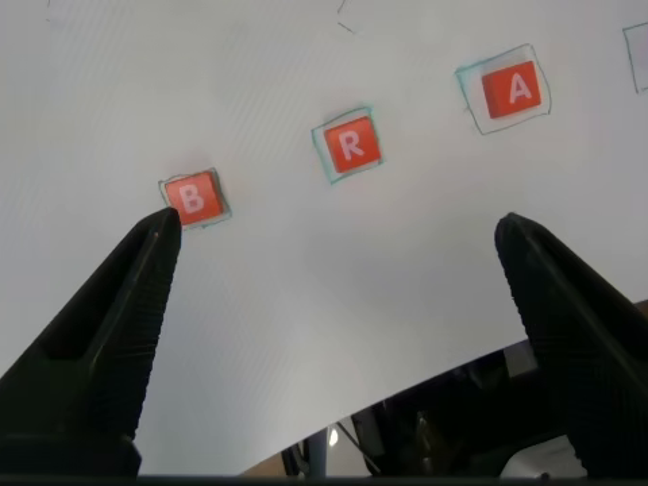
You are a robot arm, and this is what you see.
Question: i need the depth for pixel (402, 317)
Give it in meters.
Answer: 0.326 meters

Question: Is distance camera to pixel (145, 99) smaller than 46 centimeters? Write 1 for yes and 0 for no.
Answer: 1

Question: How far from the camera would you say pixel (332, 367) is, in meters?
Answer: 0.325 meters

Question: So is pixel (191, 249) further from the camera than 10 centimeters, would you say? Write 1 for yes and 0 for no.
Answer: 1

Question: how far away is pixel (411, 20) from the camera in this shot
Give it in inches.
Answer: 11.4 inches

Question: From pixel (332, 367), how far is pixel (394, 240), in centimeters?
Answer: 10.4 centimeters

